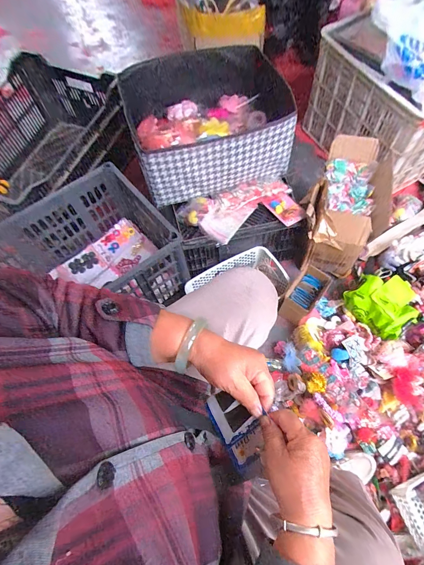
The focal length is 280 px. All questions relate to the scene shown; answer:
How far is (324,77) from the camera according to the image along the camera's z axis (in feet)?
3.740

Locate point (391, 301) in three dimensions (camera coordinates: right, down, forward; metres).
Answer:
(0.553, 0.069, 0.817)

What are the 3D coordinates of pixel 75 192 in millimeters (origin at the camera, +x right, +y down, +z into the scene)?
(-391, -235, 946)

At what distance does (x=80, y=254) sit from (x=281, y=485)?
944mm

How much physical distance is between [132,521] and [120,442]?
0.060m

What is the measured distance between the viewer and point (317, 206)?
0.840 m

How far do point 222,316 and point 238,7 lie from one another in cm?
134.9

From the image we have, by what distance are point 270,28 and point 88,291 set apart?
147.2cm

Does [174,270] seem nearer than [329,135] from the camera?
Yes

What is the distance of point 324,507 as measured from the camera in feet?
0.698

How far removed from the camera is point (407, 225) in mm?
1021

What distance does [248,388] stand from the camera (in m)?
0.299

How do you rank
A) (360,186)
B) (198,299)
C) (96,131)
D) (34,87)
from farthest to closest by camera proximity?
(34,87), (96,131), (360,186), (198,299)

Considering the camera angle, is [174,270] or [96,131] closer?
[174,270]

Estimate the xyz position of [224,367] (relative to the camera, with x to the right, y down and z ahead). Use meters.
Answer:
(0.015, 0.099, 0.299)

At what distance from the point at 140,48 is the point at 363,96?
1466 millimetres

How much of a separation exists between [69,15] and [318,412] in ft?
8.533

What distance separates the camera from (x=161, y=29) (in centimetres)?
174.6

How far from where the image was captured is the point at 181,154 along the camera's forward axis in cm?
77.7

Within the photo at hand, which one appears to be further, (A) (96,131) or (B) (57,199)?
(A) (96,131)

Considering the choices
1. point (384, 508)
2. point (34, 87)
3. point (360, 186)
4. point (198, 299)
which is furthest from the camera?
point (34, 87)

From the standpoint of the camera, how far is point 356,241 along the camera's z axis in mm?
814

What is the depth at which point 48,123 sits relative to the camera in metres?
1.551
